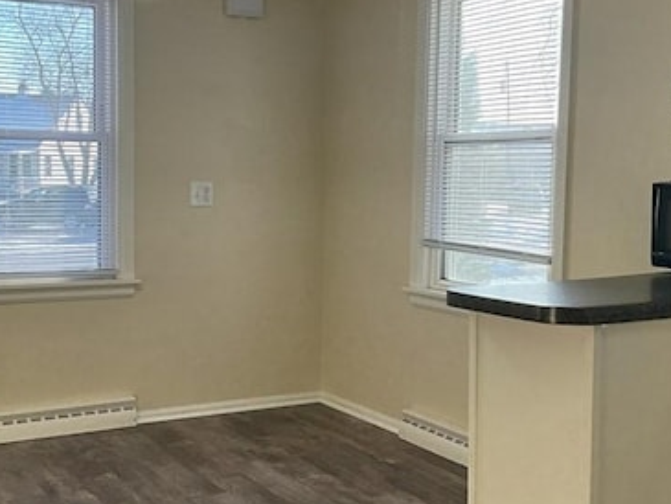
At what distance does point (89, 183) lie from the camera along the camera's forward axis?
4.44 m

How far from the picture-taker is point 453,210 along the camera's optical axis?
13.9 feet

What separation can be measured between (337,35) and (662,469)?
3.17 m

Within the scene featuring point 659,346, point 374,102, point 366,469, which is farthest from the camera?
point 374,102

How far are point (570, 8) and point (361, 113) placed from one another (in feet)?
4.75

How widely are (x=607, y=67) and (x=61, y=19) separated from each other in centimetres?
241

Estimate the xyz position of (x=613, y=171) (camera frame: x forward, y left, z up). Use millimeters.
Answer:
(3417, -973, 281)

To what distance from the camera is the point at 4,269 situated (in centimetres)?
426

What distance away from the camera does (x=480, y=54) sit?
160 inches

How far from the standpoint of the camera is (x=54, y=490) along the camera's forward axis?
3.64 m

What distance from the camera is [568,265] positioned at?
142 inches

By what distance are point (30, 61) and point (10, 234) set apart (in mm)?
778

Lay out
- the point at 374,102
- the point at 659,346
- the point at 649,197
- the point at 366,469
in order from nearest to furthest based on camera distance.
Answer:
the point at 659,346, the point at 649,197, the point at 366,469, the point at 374,102

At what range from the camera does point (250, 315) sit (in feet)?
16.2

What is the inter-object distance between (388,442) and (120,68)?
6.92 ft

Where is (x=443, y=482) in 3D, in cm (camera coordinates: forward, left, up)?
(380, -42, -90)

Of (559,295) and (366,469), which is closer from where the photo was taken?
(559,295)

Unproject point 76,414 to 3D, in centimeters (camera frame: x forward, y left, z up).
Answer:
(442, 120, -75)

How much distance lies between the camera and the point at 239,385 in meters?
4.92

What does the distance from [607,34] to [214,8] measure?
2038mm

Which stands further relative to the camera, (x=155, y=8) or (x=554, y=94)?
(x=155, y=8)

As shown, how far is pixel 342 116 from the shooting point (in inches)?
193

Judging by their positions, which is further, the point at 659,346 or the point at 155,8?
the point at 155,8
